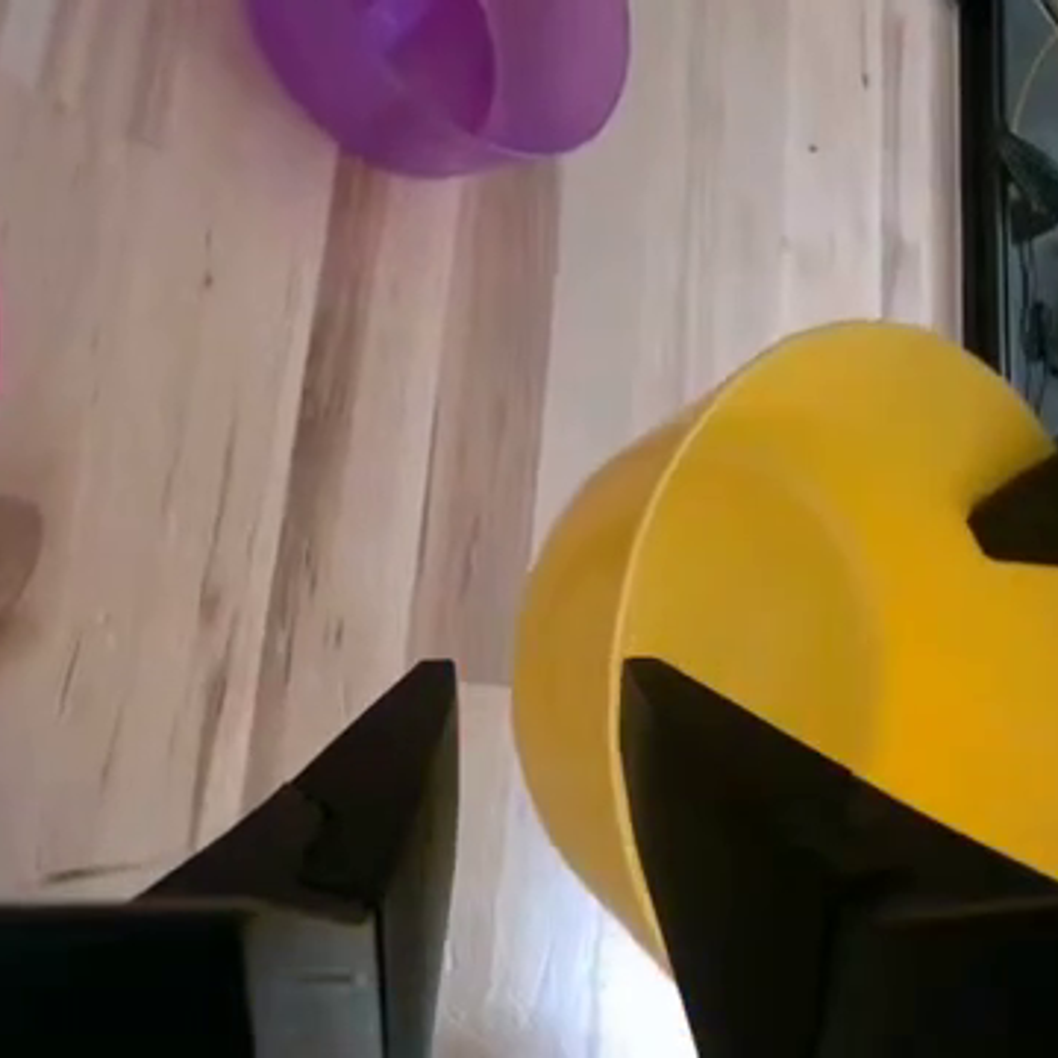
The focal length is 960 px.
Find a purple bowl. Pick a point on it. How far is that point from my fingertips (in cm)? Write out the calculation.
Where the fingertips would meet: pixel (557, 699), depth ≈ 10.9 cm
Purple bowl: pixel (465, 57), depth ≈ 30.1 cm
Forward = object depth - fingertip depth = 30.1 - 10.9 = 19.2 cm
Right of the fingertips ≈ -1.0 cm
Down from the fingertips ≈ -17.0 cm
Straight-line distance = sqrt(forward^2 + right^2 + down^2) = sqrt(19.2^2 + (-1.0)^2 + (-17.0)^2) = 25.7 cm
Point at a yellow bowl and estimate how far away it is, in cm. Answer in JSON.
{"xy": [759, 556], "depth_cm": 18.9}
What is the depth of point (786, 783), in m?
0.074
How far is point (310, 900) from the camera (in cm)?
5.7
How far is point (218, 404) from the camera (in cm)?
23.6
